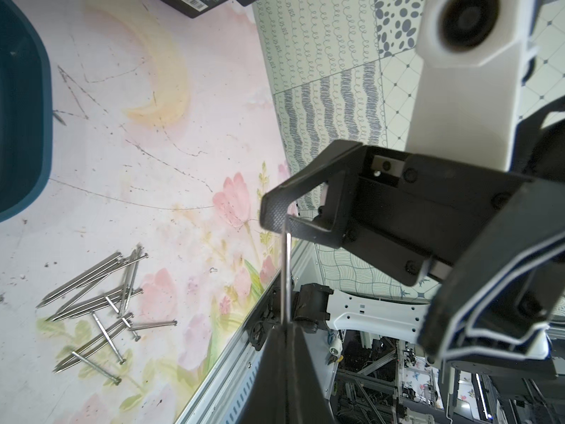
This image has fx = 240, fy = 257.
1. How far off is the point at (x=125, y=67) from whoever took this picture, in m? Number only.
0.299
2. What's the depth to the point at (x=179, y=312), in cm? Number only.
35.9
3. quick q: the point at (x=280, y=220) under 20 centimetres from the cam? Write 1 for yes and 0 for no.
1
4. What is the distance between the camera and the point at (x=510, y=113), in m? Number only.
0.102
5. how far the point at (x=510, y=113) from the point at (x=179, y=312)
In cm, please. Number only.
40.4
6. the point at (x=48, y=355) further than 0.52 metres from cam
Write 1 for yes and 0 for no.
0
